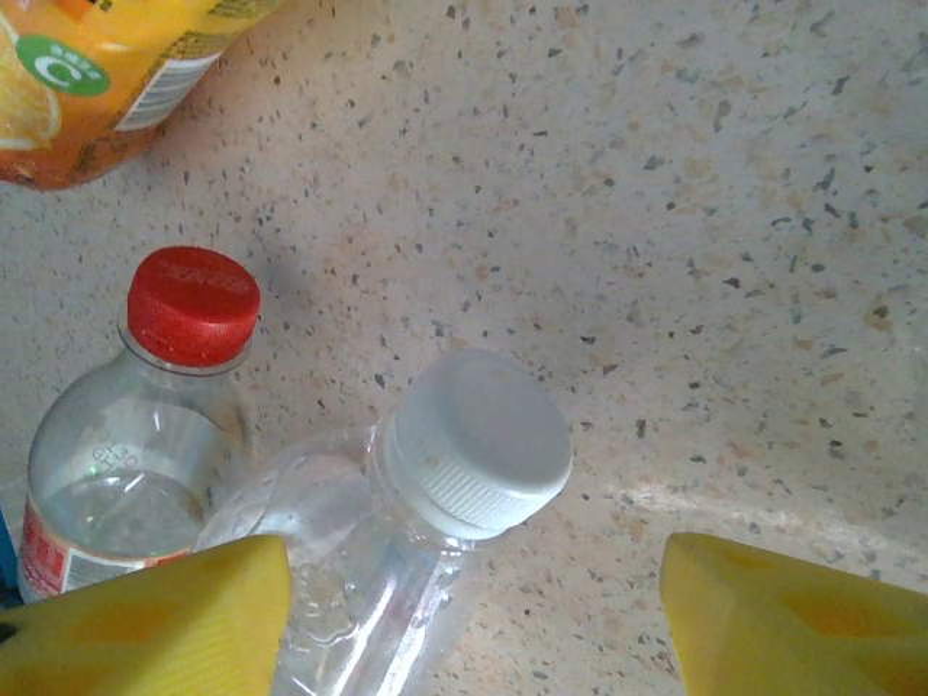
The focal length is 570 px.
distance from fingertips to the orange juice bottle? Use inches. Return JSON.
=> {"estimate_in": 5.2}
